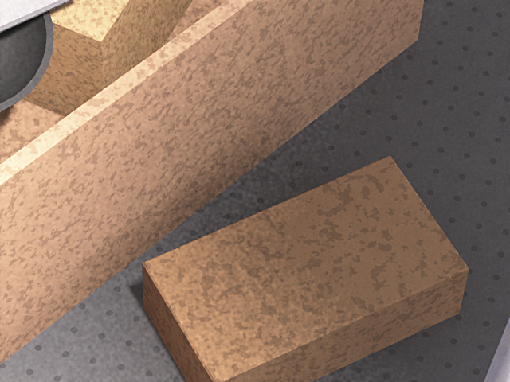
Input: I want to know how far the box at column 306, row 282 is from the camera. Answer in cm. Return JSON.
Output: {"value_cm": 80.7}
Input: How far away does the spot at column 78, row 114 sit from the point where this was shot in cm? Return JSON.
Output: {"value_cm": 74.8}
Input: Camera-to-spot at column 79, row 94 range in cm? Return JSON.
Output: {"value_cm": 87.0}
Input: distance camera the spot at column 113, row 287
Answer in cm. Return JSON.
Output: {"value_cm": 84.6}
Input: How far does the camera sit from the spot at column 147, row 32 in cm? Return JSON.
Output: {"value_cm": 88.5}
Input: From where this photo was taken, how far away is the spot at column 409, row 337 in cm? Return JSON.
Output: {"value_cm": 83.7}
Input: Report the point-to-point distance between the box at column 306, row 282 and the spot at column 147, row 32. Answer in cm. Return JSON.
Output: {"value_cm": 14.9}
